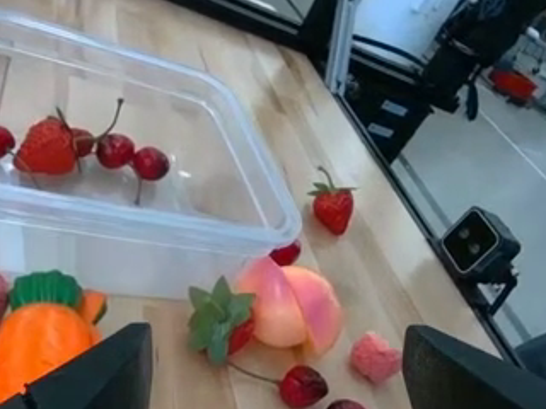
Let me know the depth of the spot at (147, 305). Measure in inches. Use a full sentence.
The spot at (147, 305) appears at a camera distance of 11.0 in.
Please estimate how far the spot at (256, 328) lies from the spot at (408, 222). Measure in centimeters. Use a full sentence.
The distance of the spot at (256, 328) from the spot at (408, 222) is about 27.1 cm.
